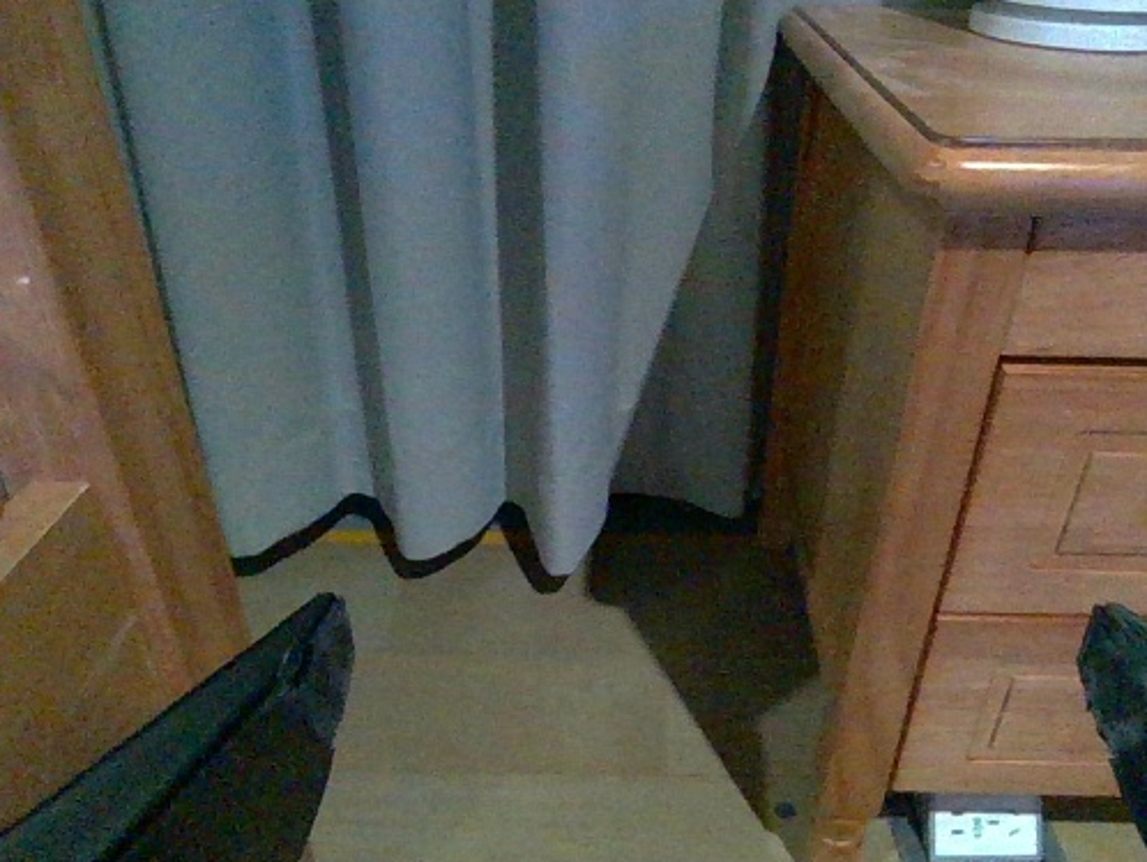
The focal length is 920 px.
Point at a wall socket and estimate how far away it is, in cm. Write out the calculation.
Position in the image: (966, 826)
Endpoints: (920, 828), (1042, 828)
Span in pixels = 1042 - 920 = 122 px
True span ≈ 8.5 cm
Depth = focal length * true span / span in pixels = 920 * 8.5 / 122 = 64.1 cm
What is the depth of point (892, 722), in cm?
51.4
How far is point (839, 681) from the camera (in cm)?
51.4
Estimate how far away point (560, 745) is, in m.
0.719
